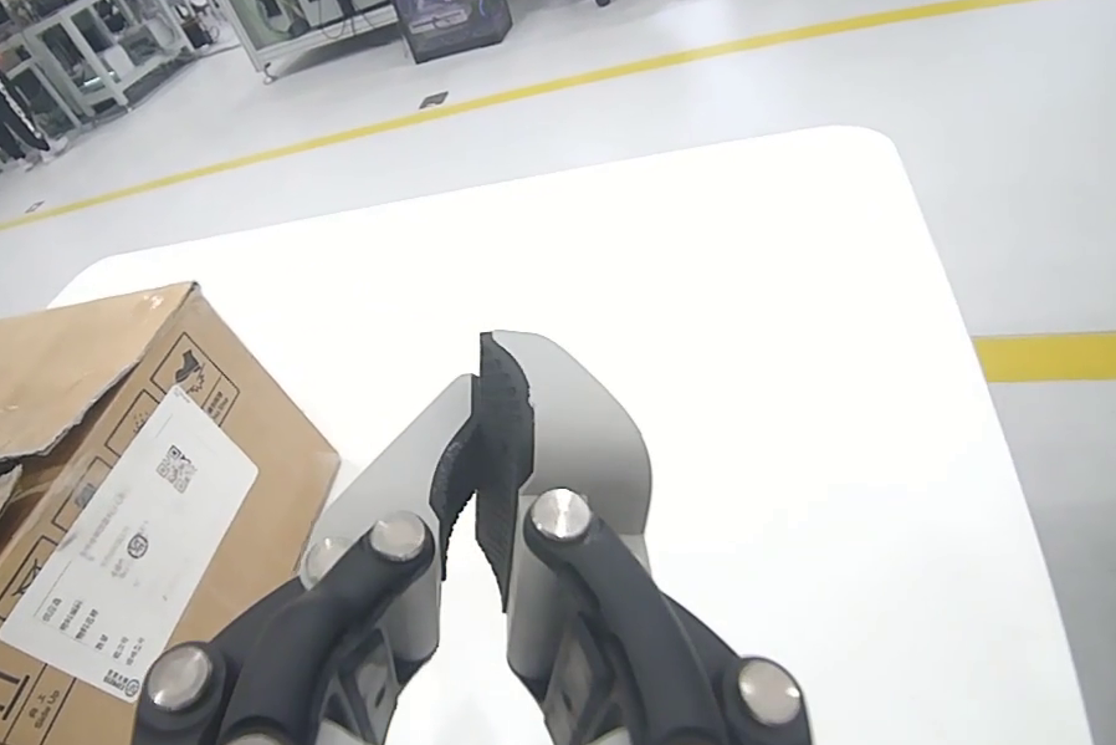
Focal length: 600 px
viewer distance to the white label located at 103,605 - 25 centimeters
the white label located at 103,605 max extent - 13 centimeters
